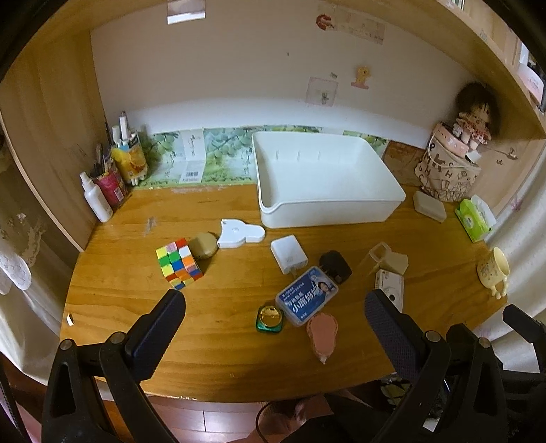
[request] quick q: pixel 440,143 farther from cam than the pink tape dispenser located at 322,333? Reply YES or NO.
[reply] YES
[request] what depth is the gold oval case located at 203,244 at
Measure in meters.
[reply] It's about 0.363m away.
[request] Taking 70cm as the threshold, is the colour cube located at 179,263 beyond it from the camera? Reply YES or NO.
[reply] NO
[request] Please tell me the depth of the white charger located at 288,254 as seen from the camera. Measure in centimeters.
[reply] 35.6cm, roughly.
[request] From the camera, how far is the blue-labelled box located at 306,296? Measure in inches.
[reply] I'd estimate 11.9in.
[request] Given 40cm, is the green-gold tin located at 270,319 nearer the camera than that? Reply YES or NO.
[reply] YES
